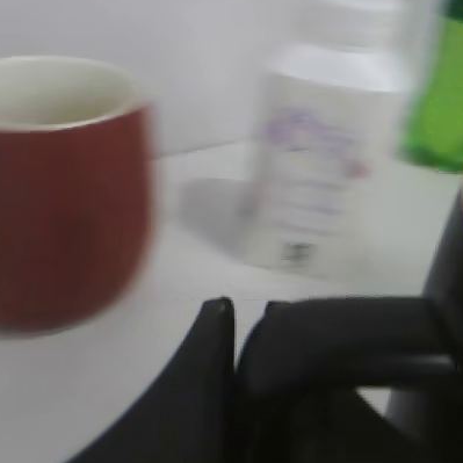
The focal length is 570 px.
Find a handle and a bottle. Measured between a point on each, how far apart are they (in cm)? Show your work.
Handle: pixel (320, 341), depth ≈ 7.5 cm
Bottle: pixel (339, 82), depth ≈ 21.9 cm
Offset across the image ≈ 6.7 cm
Depth offset = 21.9 - 7.5 = 14.4 cm
Total distance = √(offset across the image² + depth offset²) = √(6.7² + 14.4²) = 15.9 cm
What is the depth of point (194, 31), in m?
0.337
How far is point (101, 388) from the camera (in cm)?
19.8
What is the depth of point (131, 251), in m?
0.223
